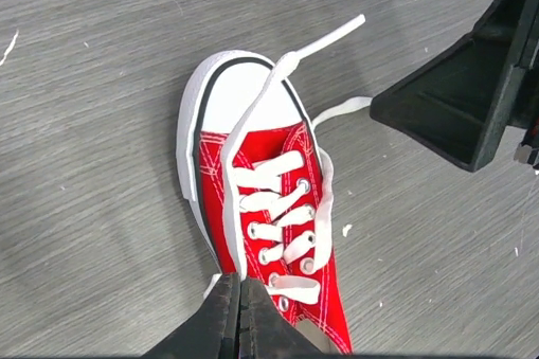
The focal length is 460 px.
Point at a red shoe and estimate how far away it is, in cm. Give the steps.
Position in the image: (259, 189)
Edges: (180, 178), (331, 183)
Apparent size = √((331 - 180)² + (183 - 178)²) = 151 px
Actual size ≈ 9.1 cm
Distance = focal length · actual size / apparent size = 460 · 9.1 / 151 = 27.7 cm
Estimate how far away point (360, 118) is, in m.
0.344
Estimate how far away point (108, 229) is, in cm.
26.6
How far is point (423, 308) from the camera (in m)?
0.359
